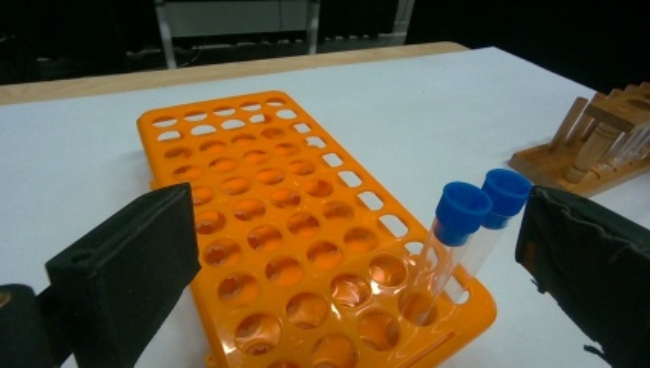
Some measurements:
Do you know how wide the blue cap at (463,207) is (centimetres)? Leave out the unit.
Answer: 1.4
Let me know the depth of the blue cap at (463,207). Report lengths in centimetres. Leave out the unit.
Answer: 10.9
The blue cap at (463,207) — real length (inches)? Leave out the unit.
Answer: 0.9
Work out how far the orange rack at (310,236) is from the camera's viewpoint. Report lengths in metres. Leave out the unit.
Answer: 0.177
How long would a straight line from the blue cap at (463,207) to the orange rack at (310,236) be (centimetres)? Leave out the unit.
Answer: 8.9
